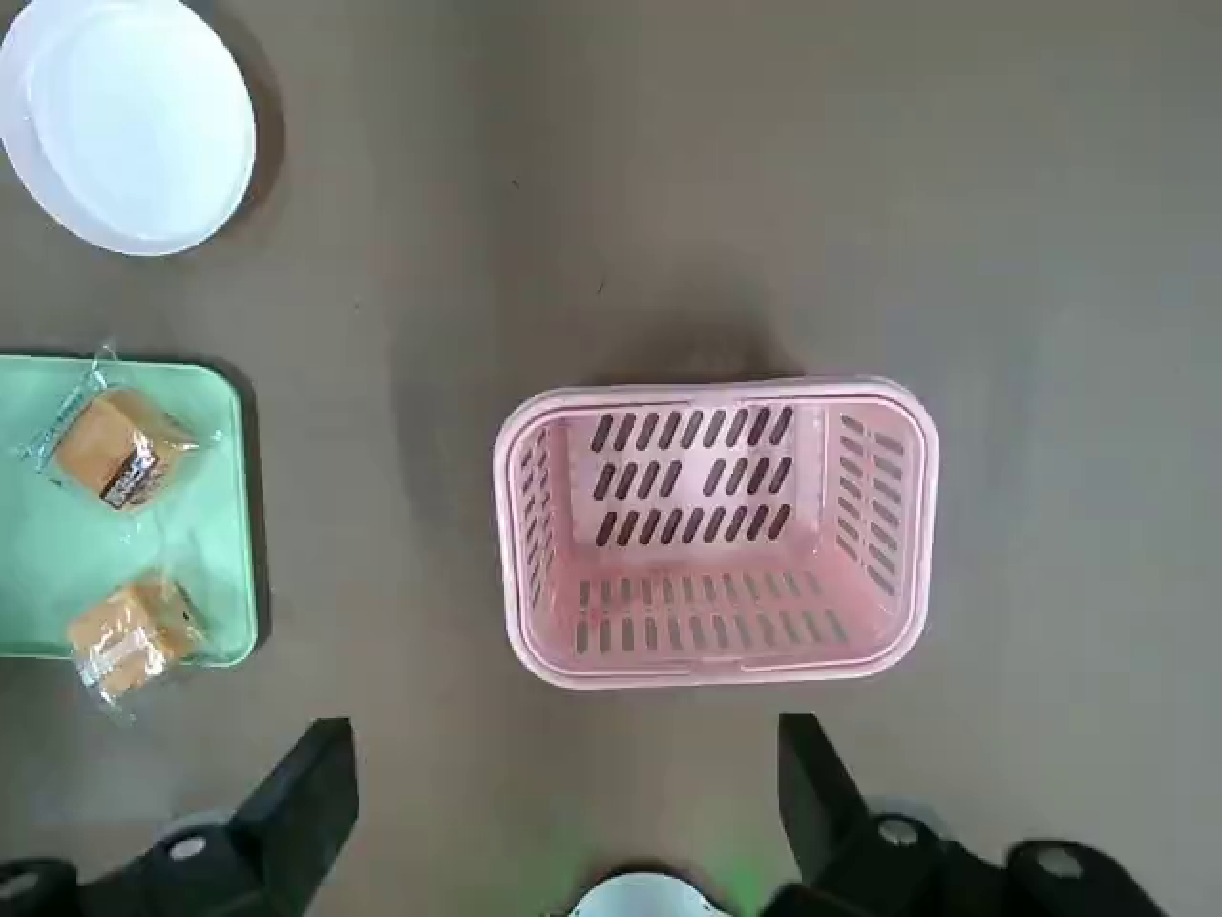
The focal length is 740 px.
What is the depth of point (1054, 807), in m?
0.686
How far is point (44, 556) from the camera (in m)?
0.632
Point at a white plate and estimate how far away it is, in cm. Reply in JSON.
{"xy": [125, 100], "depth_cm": 53.8}
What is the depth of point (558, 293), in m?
0.574
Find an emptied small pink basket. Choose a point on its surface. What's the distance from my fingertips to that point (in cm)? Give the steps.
Where the fingertips would meet: pixel (572, 720), depth ≈ 15.6 cm
Emptied small pink basket: pixel (701, 533), depth ≈ 62.3 cm
Forward = object depth - fingertip depth = 62.3 - 15.6 = 46.7 cm
Right of the fingertips ≈ 8.3 cm
Down from the fingertips ≈ 0.6 cm
Total distance = √(forward² + right² + down²) = √(46.7² + 8.3² + 0.6²) = 47.4 cm
